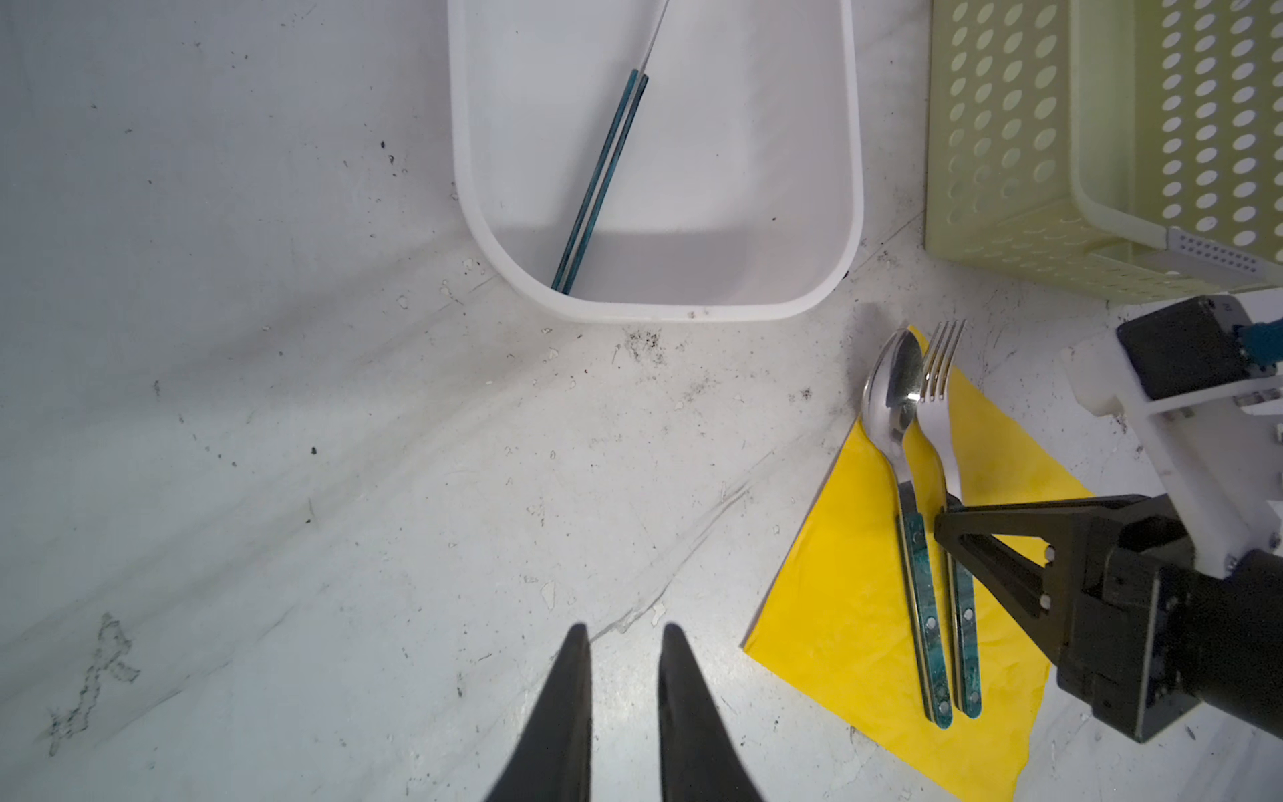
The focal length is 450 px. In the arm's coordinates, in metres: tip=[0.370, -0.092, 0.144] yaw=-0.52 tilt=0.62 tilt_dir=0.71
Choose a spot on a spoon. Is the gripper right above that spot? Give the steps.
Spoon: at (893, 388)
Where the gripper would land: (564, 540)
Error right in the picture ≈ 0.173 m
Error up in the picture ≈ 0.069 m
Picture right, in the arm's axes = (cos(yaw), sin(yaw)) = (cos(-0.52), sin(-0.52)) = (0.868, -0.497)
Picture up, in the arm's axes = (-sin(yaw), cos(yaw)) = (0.497, 0.868)
Move = error right × picture right + error up × picture up = 0.173 × (0.868, -0.497) + 0.069 × (0.497, 0.868) = (0.184, -0.026) m
Target = tip + move = (0.370, -0.092) + (0.184, -0.026) = (0.554, -0.118) m
Length of the move = √(0.184² + (-0.026)²) = 0.186 m
Lined up (within 0.02 m)? 0.186 ≥ 0.02, so no
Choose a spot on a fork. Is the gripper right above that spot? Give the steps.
Fork: at (933, 405)
Where the gripper would land: (564, 540)
Error right in the picture ≈ 0.218 m
Error up in the picture ≈ 0.064 m
Picture right, in the arm's axes = (cos(yaw), sin(yaw)) = (cos(-0.52), sin(-0.52)) = (0.868, -0.497)
Picture up, in the arm's axes = (-sin(yaw), cos(yaw)) = (0.497, 0.868)
Move = error right × picture right + error up × picture up = 0.218 × (0.868, -0.497) + 0.064 × (0.497, 0.868) = (0.221, -0.053) m
Target = tip + move = (0.370, -0.092) + (0.221, -0.053) = (0.591, -0.145) m
Length of the move = √(0.221² + (-0.053)²) = 0.227 m
Lined up (within 0.02 m)? 0.227 ≥ 0.02, so no
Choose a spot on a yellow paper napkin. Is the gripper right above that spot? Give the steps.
Yellow paper napkin: at (830, 636)
Where the gripper would land: (564, 540)
Error right in the picture ≈ 0.146 m
Error up in the picture ≈ -0.056 m
Picture right, in the arm's axes = (cos(yaw), sin(yaw)) = (cos(-0.52), sin(-0.52)) = (0.868, -0.497)
Picture up, in the arm's axes = (-sin(yaw), cos(yaw)) = (0.497, 0.868)
Move = error right × picture right + error up × picture up = 0.146 × (0.868, -0.497) + (-0.056) × (0.497, 0.868) = (0.099, -0.121) m
Target = tip + move = (0.370, -0.092) + (0.099, -0.121) = (0.469, -0.213) m
Length of the move = √(0.099² + (-0.121)²) = 0.156 m
Lined up (within 0.02 m)? 0.156 ≥ 0.02, so no
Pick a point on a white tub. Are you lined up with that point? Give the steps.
White tub: at (732, 212)
Where the gripper would land: (564, 540)
Error right in the picture ≈ 0.088 m
Error up in the picture ≈ 0.160 m
Picture right, in the arm's axes = (cos(yaw), sin(yaw)) = (cos(-0.52), sin(-0.52)) = (0.868, -0.497)
Picture up, in the arm's axes = (-sin(yaw), cos(yaw)) = (0.497, 0.868)
Move = error right × picture right + error up × picture up = 0.088 × (0.868, -0.497) + 0.160 × (0.497, 0.868) = (0.156, 0.095) m
Target = tip + move = (0.370, -0.092) + (0.156, 0.095) = (0.526, 0.003) m
Length of the move = √(0.156² + 0.095²) = 0.183 m
Lined up (within 0.02 m)? 0.183 ≥ 0.02, so no
